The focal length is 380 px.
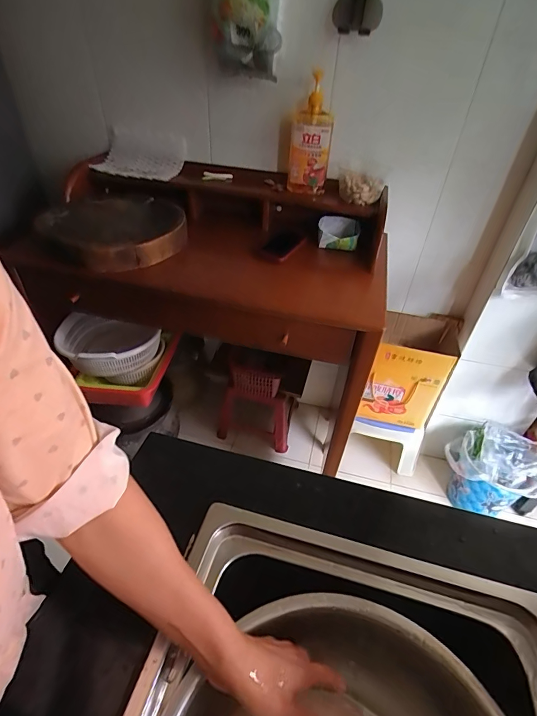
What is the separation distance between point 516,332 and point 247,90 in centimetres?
98.6

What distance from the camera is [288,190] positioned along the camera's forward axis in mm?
1043

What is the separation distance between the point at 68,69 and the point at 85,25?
11.7 centimetres

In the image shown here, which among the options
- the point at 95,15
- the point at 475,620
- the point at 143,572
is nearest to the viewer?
the point at 143,572

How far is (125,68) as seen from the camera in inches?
41.22

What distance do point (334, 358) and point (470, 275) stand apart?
2.552 feet

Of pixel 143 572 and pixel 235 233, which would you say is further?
pixel 235 233

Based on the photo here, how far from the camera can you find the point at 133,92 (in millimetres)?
1073

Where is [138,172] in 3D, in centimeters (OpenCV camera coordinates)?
(-37.8, -53.9, 110.7)

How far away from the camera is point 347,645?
43.0 cm

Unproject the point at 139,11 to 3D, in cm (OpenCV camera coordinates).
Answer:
(-32.6, -87.5, 96.3)

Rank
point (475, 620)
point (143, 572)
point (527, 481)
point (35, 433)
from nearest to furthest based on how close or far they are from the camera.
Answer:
1. point (35, 433)
2. point (143, 572)
3. point (475, 620)
4. point (527, 481)

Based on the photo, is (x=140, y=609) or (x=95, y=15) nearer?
(x=140, y=609)

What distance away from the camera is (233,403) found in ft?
4.580

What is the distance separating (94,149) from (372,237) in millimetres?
853

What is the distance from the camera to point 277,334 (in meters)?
0.835

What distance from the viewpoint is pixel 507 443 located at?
3.873 feet

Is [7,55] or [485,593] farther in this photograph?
[7,55]

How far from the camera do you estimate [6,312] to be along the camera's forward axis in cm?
22.1

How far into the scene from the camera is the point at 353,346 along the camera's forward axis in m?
0.809

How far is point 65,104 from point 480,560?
1428mm

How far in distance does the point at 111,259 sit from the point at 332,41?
0.718 metres

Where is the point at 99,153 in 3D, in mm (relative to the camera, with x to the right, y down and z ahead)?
(-500, -606, 1130)
